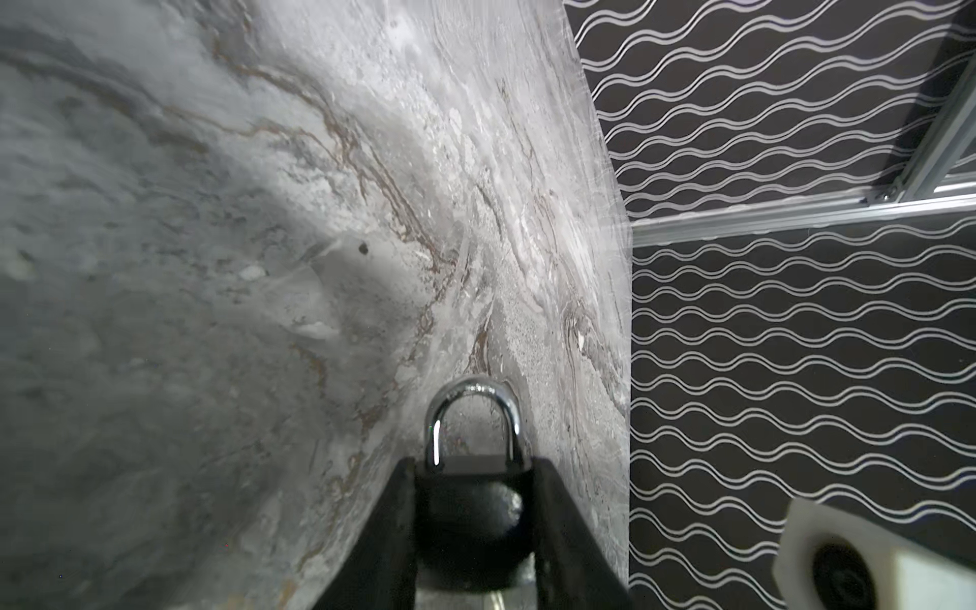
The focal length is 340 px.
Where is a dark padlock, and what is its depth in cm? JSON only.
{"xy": [473, 490], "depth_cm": 8.1}
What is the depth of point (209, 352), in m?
0.09
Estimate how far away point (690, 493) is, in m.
0.53
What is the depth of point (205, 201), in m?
0.09
